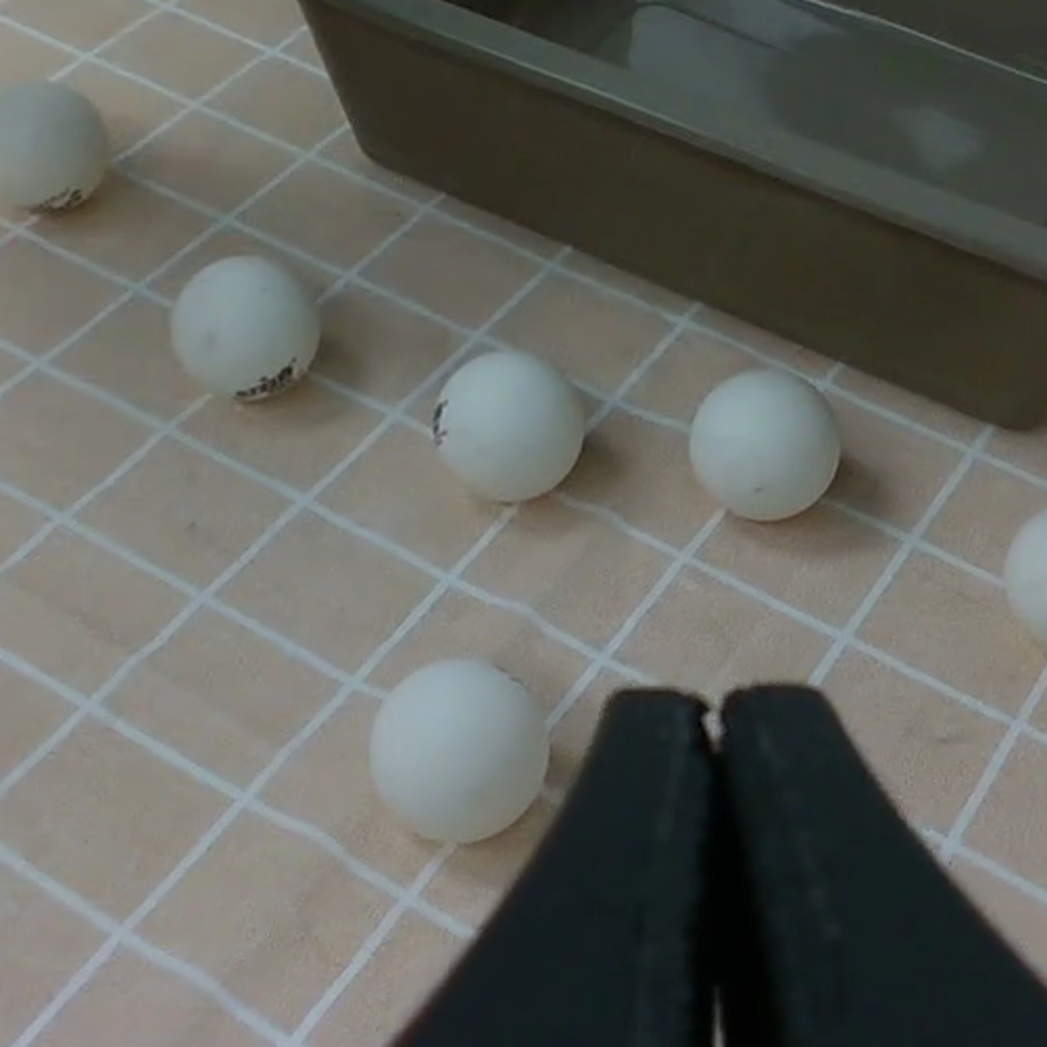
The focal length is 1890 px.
Seen from the camera, the olive-green rectangular plastic box at (851, 28) lies at a depth of 68.5 centimeters.
In reality, the matte white plastic ball at (461, 726) is 3.9 centimeters wide.
Measured from the camera, the matte white plastic ball at (461, 726) is 41.4 centimeters away.
